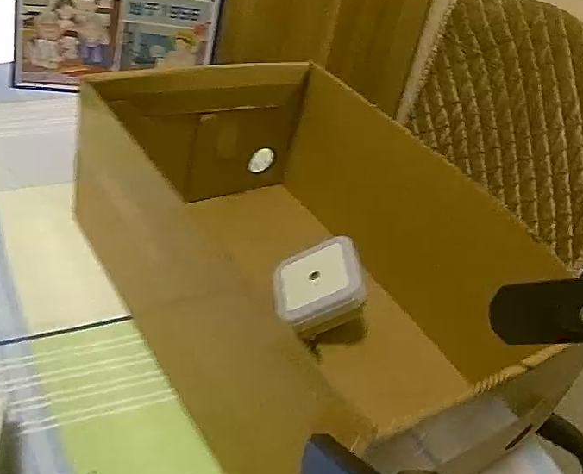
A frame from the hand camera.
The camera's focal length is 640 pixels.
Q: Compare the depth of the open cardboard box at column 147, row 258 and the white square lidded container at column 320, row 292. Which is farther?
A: the white square lidded container
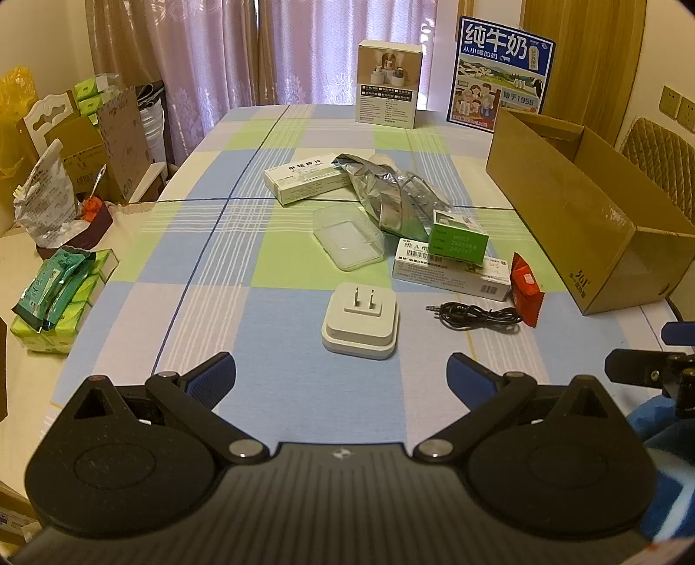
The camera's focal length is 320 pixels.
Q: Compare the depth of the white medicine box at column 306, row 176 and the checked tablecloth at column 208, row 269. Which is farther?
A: the white medicine box
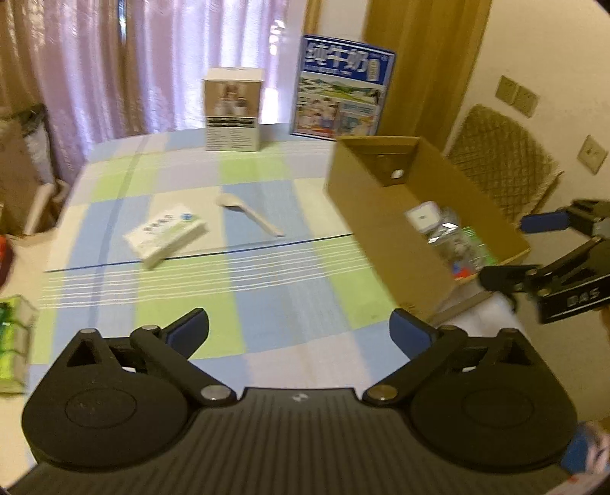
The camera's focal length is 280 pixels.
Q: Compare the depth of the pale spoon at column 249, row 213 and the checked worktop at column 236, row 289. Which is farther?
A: the pale spoon
